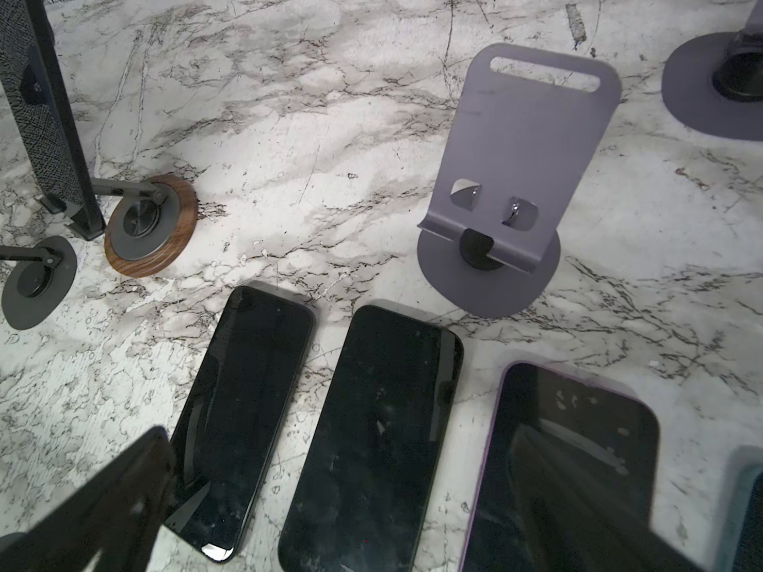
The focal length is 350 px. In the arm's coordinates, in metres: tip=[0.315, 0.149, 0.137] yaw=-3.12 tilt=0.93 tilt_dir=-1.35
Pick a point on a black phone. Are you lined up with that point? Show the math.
Black phone: pixel (365, 480)
Going straight down, the gripper lands at: (399, 441)
Gap right in the image ≈ -0.020 m
Gap up in the image ≈ -0.019 m
Image right, in the arm's axes = (cos(yaw), sin(yaw)) = (cos(-3.12), sin(-3.12)) = (-1.000, -0.022)
Image up, in the arm's axes = (-sin(yaw), cos(yaw)) = (0.022, -1.000)
Move = gap right · image right + gap up · image up = -0.020 · (-1.000, -0.022) + (-0.019) · (0.022, -1.000) = (0.020, 0.019) m
New position = tip + move = (0.315, 0.149) + (0.020, 0.019) = (0.335, 0.168) m
Distance to move = √(0.020² + 0.019²) = 0.028 m
Lined up (within 0.02 m)? 0.028 ≥ 0.02, so no
